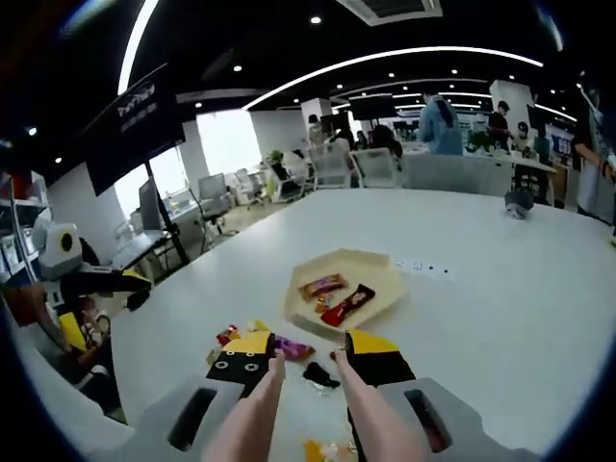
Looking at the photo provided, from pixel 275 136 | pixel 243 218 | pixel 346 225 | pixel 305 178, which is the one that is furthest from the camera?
pixel 275 136

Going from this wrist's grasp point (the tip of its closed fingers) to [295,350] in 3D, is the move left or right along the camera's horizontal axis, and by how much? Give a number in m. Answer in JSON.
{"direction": "left", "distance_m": 0.032}

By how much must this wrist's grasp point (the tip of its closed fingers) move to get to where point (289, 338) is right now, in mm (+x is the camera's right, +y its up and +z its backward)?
(-47, -103, -166)

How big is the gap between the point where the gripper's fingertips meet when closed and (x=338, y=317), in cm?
18.0

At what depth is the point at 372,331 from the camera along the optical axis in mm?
272

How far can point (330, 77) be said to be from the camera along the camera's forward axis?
402.5 centimetres

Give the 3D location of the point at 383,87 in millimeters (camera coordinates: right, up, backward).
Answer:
(2169, 4566, -4620)

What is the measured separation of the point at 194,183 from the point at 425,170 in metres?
4.833

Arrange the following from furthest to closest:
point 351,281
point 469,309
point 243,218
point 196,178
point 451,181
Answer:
1. point 196,178
2. point 243,218
3. point 451,181
4. point 351,281
5. point 469,309

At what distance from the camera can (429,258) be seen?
1.279ft

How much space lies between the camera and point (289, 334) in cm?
30.1

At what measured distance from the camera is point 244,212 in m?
4.216

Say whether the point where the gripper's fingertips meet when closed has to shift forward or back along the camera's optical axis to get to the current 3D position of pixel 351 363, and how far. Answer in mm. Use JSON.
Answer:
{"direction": "back", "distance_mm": 53}

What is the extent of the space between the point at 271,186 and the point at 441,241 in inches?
153.17

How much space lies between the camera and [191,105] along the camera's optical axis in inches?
133.46

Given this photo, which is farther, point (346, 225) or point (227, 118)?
point (227, 118)

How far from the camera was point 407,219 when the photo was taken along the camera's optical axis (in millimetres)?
575

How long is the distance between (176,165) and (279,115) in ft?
11.698

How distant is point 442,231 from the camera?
18.61 inches

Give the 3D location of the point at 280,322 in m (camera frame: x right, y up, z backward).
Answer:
(-0.054, -0.146, -0.327)

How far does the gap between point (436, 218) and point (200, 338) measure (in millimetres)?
693

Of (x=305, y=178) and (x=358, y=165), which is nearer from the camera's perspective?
(x=358, y=165)

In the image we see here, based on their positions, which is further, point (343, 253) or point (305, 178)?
point (305, 178)

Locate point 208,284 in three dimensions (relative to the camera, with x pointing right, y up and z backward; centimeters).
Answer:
(-27.4, -12.3, -48.2)

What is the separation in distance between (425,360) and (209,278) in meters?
0.535

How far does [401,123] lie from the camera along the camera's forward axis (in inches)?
223.11

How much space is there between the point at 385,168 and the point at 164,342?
187.2 cm
